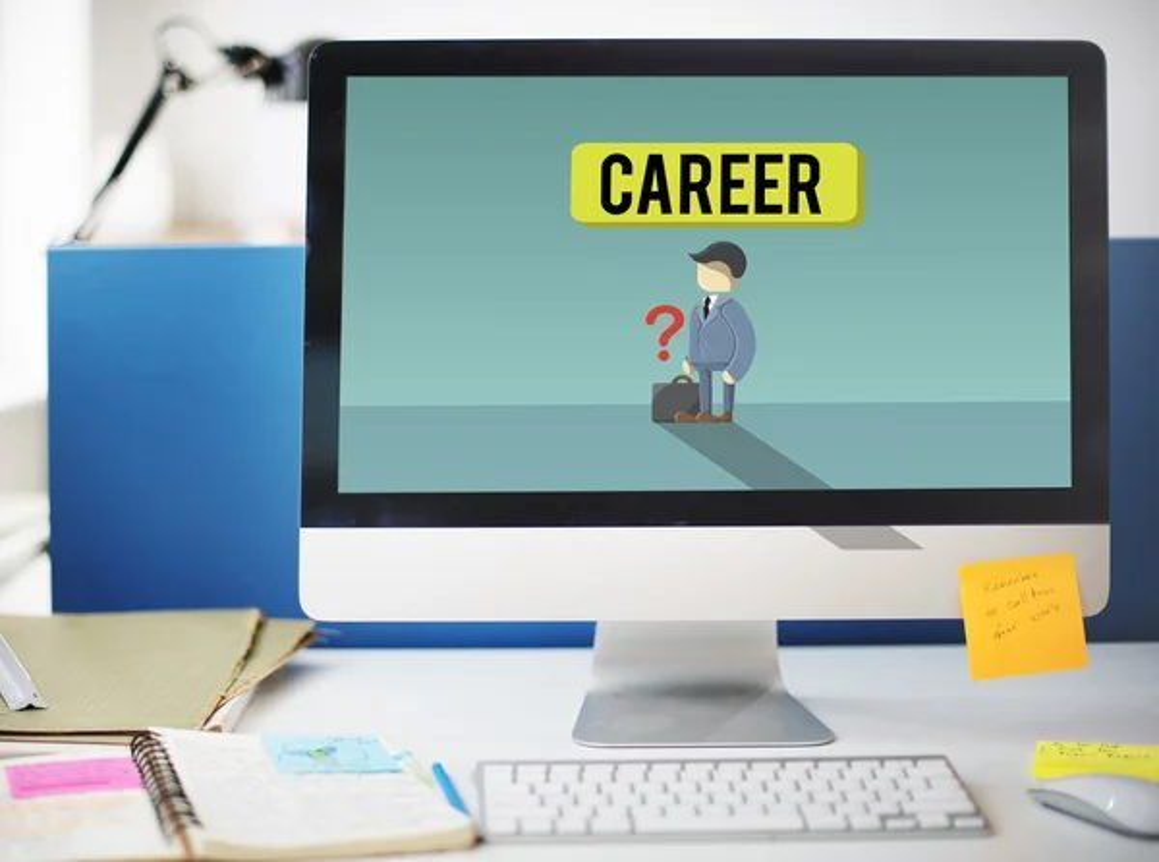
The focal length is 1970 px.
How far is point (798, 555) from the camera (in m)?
1.202
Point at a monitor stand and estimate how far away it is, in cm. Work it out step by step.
Position in the image: (692, 689)
Opposite edges: (593, 681), (831, 731)
Apparent span = √((831 - 593)² + (731 - 681)²) = 243 px
Real span ≈ 15.6 cm
Depth = focal length · real span / apparent span = 1970 · 15.6 / 243 = 126.5 cm
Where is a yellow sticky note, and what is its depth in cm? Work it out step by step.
Position in the image: (1022, 615)
Opposite edges: (959, 586), (1084, 638)
Apparent span = √((1084 - 959)² + (638 - 586)²) = 135 px
Real span ≈ 8.4 cm
Depth = focal length · real span / apparent span = 1970 · 8.4 / 135 = 122.6 cm
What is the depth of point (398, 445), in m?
1.197
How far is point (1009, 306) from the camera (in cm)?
121.3
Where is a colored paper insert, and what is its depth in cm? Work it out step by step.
Position in the image: (329, 754)
Opposite edges: (267, 750), (396, 760)
Apparent span = √((396 - 267)² + (760 - 750)²) = 129 px
Real span ≈ 7.6 cm
Depth = focal length · real span / apparent span = 1970 · 7.6 / 129 = 116.1 cm
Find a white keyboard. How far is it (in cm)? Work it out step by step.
Position in the image: (727, 799)
Opposite edges: (480, 799), (974, 803)
Apparent span = √((974 - 480)² + (803 - 799)²) = 494 px
Real span ≈ 26.9 cm
Depth = focal length · real span / apparent span = 1970 · 26.9 / 494 = 107.3 cm
